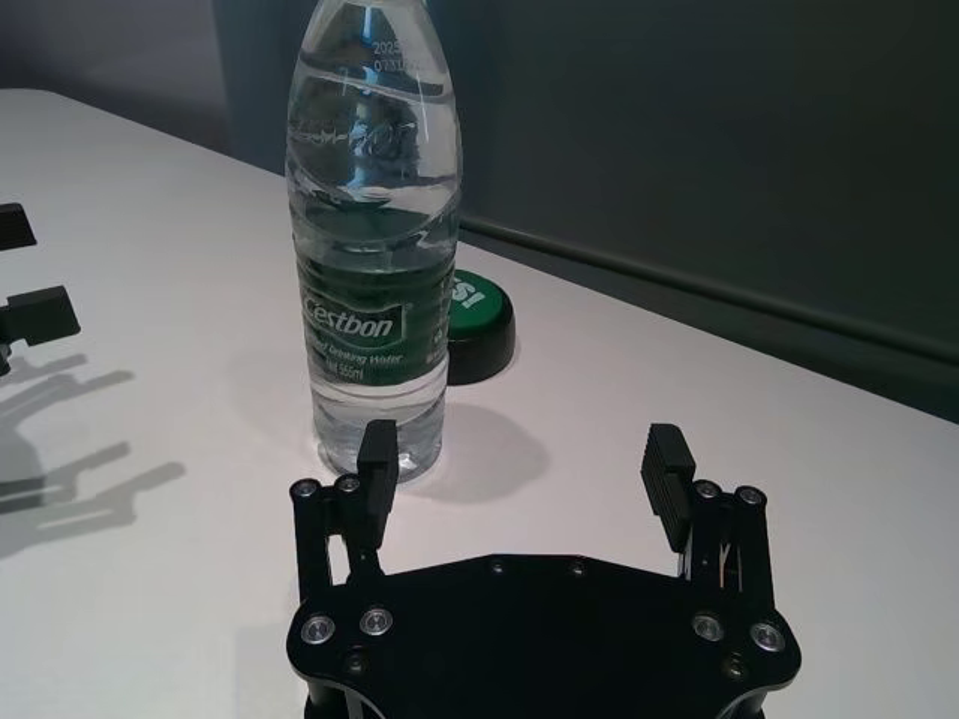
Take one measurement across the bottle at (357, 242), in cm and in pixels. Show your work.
Physical span ≈ 6.2 cm
Edge pixels: (294, 242), (456, 242)
Span in pixels = 456 − 294 = 162 px
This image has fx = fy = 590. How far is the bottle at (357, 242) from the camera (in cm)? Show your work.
Depth = focal length × physical span / span in pixels = 590 × 6.2 / 162 = 22.6 cm
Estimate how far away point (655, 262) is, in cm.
66.1
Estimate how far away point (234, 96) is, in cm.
67.3
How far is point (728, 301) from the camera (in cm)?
65.7
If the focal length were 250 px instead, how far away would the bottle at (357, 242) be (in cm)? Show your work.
Depth = focal length × physical span / span in pixels = 250 × 6.2 / 162 = 9.6 cm
